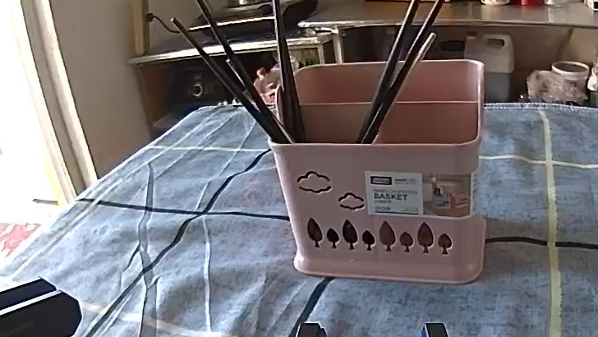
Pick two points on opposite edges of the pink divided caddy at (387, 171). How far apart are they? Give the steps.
Real size ≈ 13.9 cm
Edges: (279, 173), (477, 171)
Size in the image = sqrt((477 - 279)^2 + (173 - 171)^2) = 198 px
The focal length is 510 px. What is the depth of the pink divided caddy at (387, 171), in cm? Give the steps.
Depth = focal length * real size / size in the image = 510 * 13.9 / 198 = 35.8 cm
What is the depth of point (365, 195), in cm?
35.1
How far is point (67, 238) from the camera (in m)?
0.477
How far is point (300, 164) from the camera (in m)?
0.350
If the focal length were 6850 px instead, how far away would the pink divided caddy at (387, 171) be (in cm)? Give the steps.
Depth = focal length * real size / size in the image = 6850 * 13.9 / 198 = 480.9 cm
